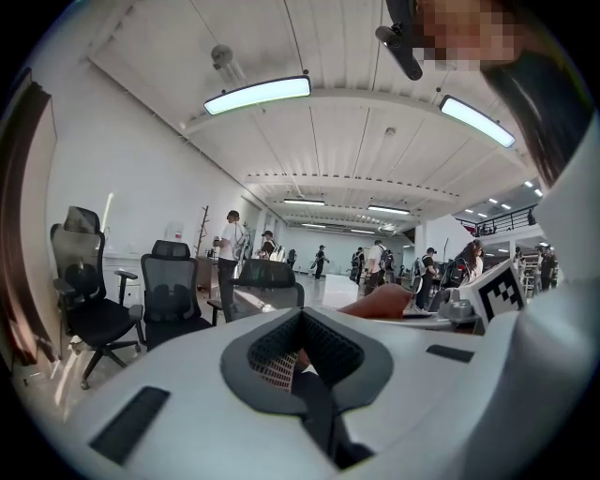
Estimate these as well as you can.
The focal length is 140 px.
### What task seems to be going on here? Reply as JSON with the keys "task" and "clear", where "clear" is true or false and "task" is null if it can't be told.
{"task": null, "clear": false}

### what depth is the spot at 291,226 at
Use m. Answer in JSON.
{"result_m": 5.21}

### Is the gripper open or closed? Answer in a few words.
Hard to tell from this view

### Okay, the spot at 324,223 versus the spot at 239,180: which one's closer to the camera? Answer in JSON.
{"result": "spot at 239,180"}

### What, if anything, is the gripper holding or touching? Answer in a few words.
No object clearly held

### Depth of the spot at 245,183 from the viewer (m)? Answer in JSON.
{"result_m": 3.49}

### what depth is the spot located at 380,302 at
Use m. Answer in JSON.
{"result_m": 0.17}

